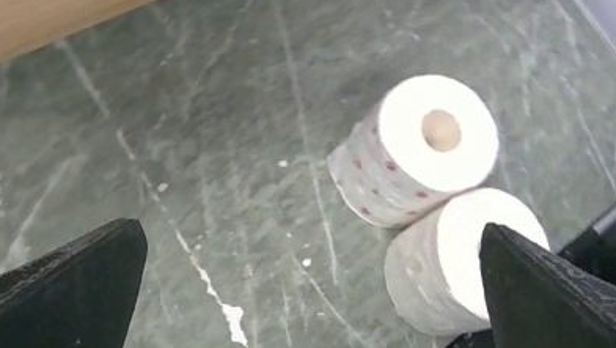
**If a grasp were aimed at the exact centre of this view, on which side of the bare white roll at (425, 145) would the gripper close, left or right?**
left

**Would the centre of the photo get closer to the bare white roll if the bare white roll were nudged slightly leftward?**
yes

